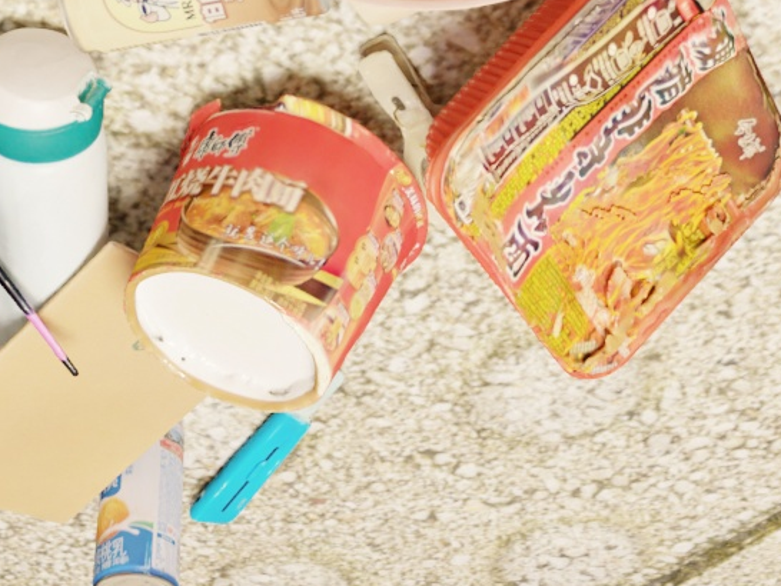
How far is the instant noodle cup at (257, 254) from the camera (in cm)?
65.5
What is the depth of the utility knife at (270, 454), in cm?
89.8
